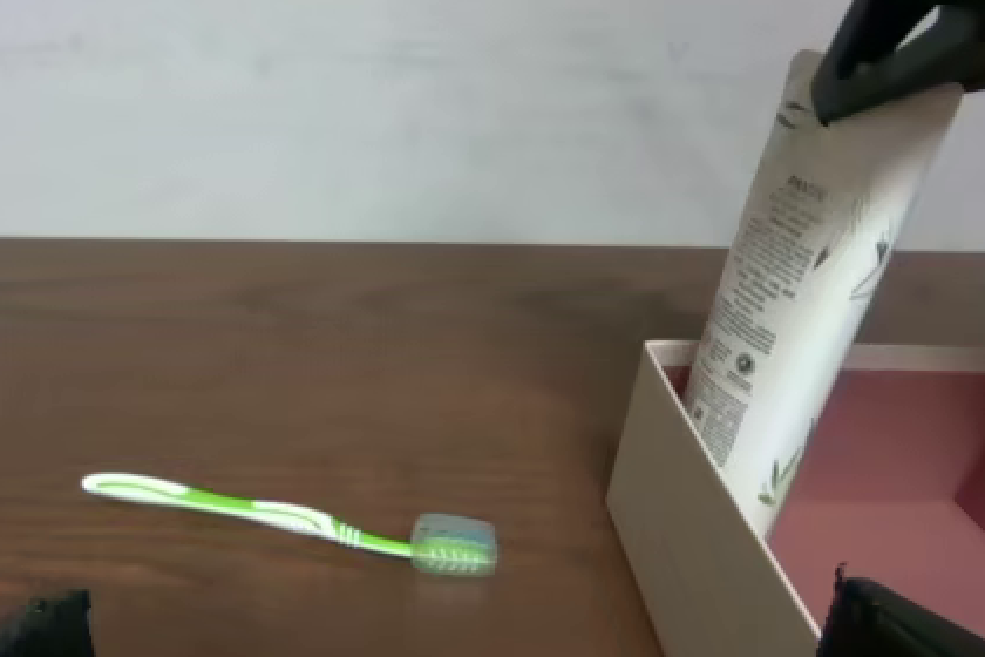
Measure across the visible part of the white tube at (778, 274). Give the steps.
Actual size: about 4.7 cm
Endpoints: (731, 254), (864, 312)
Apparent size = sqrt((864 - 731)^2 + (312 - 254)^2) = 145 px
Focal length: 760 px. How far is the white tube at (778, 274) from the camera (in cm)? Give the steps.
Distance from the camera = focal length * actual size / apparent size = 760 * 4.7 / 145 = 24.6 cm
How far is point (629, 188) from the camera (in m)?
0.624
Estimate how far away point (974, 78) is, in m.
0.196
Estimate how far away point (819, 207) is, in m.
0.240
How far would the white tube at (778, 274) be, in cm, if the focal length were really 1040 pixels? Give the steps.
Distance from the camera = focal length * actual size / apparent size = 1040 * 4.7 / 145 = 33.7 cm
